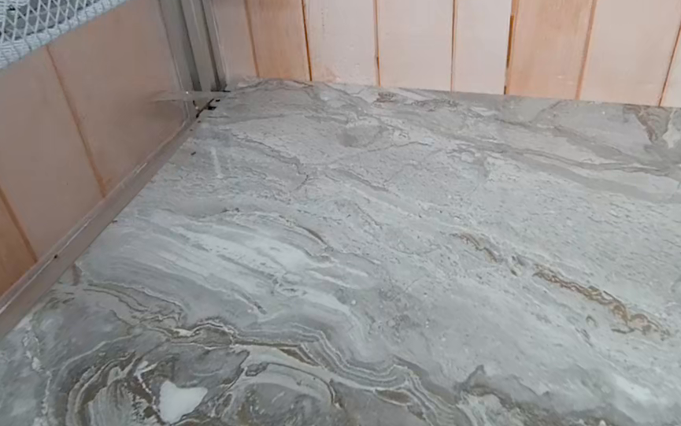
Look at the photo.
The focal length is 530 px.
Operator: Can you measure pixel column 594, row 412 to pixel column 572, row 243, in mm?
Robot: about 102mm
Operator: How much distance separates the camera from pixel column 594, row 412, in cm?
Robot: about 21.8cm
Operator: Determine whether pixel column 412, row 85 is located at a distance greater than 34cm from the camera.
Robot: yes
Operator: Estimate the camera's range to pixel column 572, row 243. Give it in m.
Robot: about 0.294m
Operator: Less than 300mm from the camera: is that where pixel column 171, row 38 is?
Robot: no
